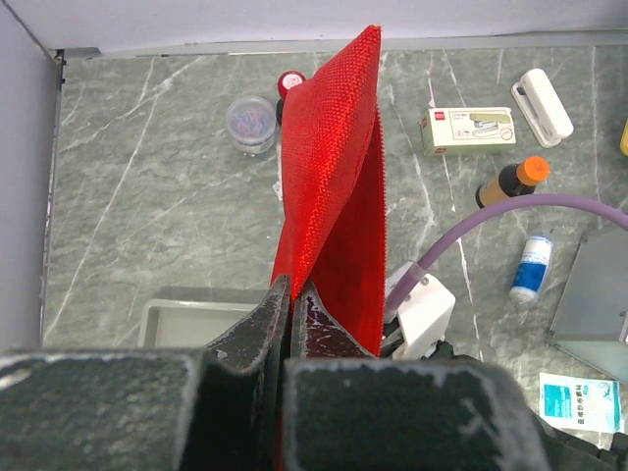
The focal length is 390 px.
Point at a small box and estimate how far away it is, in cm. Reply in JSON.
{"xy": [449, 130], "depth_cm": 49.3}
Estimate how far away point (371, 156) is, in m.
0.145
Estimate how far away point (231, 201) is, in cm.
48.5
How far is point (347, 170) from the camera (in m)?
0.122
